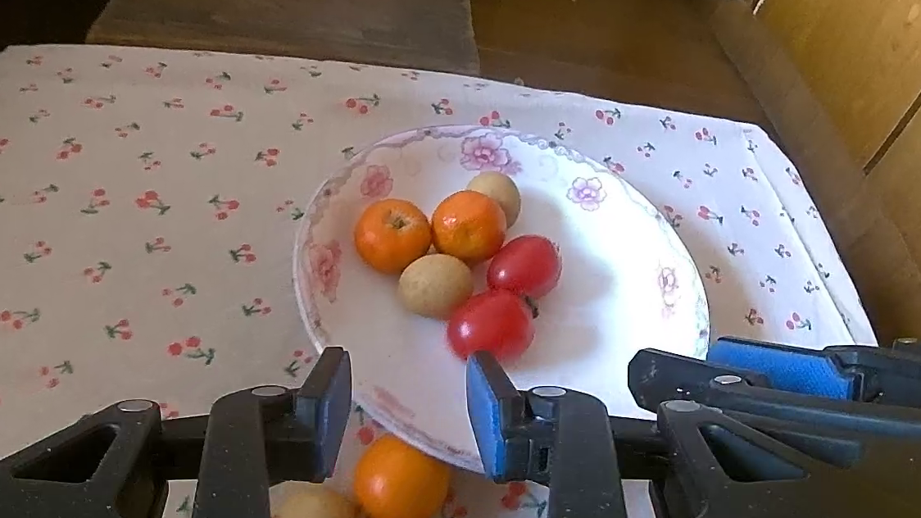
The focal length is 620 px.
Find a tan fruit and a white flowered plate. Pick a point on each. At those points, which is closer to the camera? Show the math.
Tan fruit: pixel (435, 284), depth ≈ 25.2 cm
White flowered plate: pixel (630, 292), depth ≈ 28.5 cm
Depths: 25.2 < 28.5
Closer: tan fruit
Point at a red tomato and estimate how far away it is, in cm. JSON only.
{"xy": [494, 321], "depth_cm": 24.1}
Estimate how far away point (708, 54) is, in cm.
105.0
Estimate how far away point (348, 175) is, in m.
0.278
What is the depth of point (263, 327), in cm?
25.3
